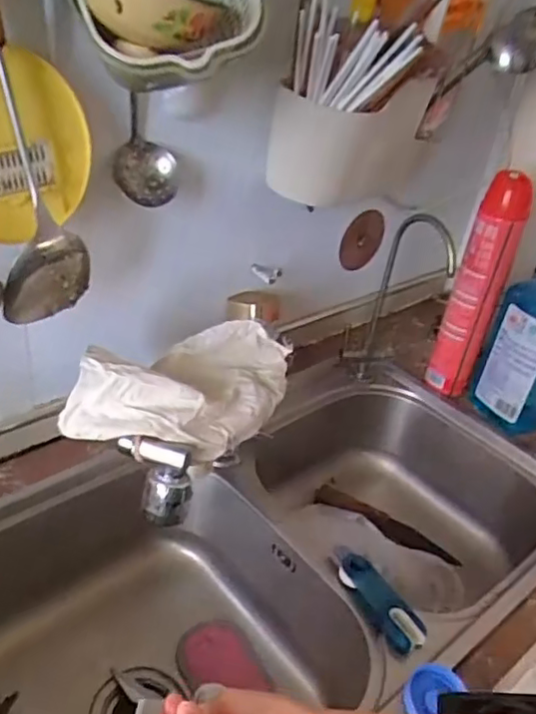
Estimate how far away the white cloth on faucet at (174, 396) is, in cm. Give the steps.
Opposite edges: (69, 394), (285, 394)
Physical span ≈ 22.9 cm
Span in the image = 285 − 69 = 216 px
Focal length ≈ 610 px
Distance from the camera = focal length × physical span / span in the image = 610 × 22.9 / 216 = 64.7 cm
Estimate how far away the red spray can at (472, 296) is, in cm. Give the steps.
Opposite edges: (518, 171), (442, 395)
Physical span ≈ 33.3 cm
Span in the image = √((518 − 442)² + (395 − 171)²) = 237 px
Distance from the camera = focal length × physical span / span in the image = 610 × 33.3 / 237 = 85.7 cm
